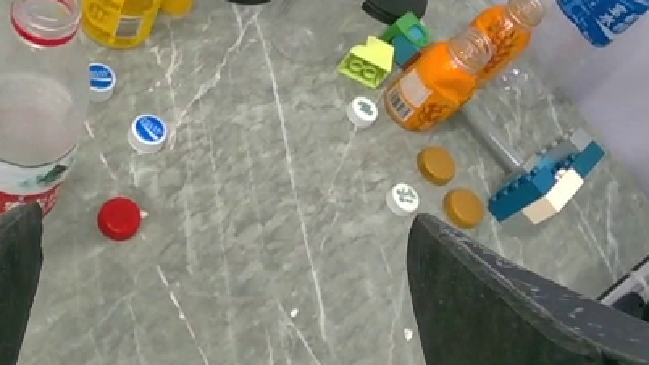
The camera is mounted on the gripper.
> If this image were a map with north pointing up, which of the blue-white cap seen at 102,78 or the red cap seen at 120,215 would lie further north?
the blue-white cap
> Which way should the camera turn, left or right, for the blue-white cap seen at 102,78 to leave the frame before whatever is at the centre of the current view does?
right
> Would rotating the camera to the left push the blue-white cap seen at 102,78 further from the centre of view?
no
> Should a centred tool travel towards or away from the left side of the frame to grab the red cap seen at 120,215?
towards
> Would someone who claims the red cap seen at 120,215 lies right of the image centre be mistaken?
yes
